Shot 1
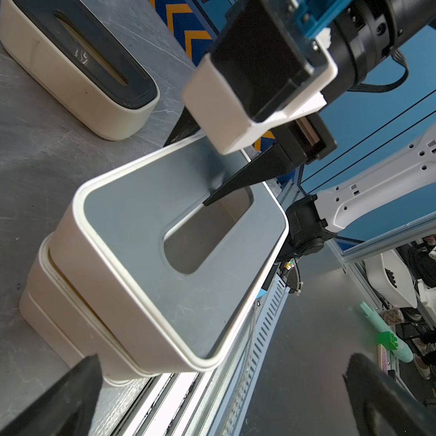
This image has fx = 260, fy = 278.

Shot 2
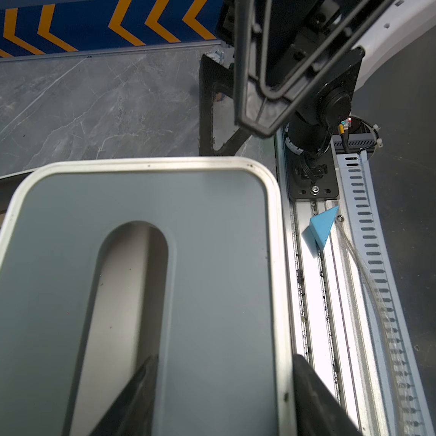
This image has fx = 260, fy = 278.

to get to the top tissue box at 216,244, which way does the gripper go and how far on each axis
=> Left 0.4cm, up 3.3cm, forward 2.8cm.
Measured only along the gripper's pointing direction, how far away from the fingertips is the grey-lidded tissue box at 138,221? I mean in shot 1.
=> 7.3cm.
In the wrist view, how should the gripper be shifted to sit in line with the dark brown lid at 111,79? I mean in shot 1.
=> Left 15.8cm, up 9.6cm.
